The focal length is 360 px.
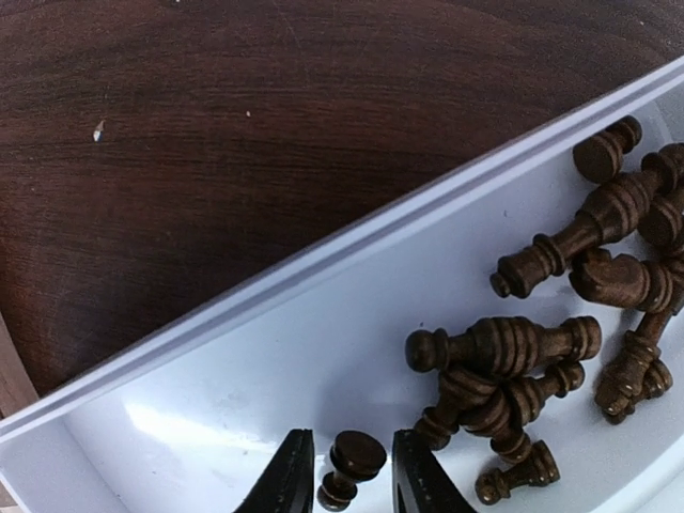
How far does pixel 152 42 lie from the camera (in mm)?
95

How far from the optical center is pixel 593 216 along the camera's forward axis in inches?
3.34

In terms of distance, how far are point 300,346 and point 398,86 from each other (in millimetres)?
80

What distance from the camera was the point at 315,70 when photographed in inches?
3.81

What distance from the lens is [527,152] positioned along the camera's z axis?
59 mm

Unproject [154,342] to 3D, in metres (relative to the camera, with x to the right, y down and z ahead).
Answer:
(-0.037, 0.017, 0.061)

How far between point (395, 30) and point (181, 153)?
7.5cm

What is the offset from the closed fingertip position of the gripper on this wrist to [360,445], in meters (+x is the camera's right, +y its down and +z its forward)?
(0.002, 0.000, 0.002)

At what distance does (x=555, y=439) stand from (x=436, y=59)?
5.18 inches

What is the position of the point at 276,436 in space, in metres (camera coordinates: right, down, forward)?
(-0.022, 0.056, 0.100)

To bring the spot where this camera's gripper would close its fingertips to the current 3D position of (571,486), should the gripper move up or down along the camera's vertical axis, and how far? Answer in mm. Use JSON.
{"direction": "down", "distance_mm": 20}

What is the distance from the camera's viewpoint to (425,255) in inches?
3.80

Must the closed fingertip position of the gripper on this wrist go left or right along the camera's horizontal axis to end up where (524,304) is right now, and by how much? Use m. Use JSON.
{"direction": "right", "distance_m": 0.050}

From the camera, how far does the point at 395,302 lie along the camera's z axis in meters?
0.10

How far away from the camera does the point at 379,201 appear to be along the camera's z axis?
100mm

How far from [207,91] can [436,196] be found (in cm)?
7.9

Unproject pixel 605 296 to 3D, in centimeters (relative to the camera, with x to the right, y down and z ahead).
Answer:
(7.2, 1.2, 8.4)

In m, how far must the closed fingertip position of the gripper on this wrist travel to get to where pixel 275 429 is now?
0.03

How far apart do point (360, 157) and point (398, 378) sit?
6.3 centimetres

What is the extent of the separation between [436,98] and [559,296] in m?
0.07

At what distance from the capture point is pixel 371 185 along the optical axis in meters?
0.10

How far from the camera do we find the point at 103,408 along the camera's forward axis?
0.325 feet
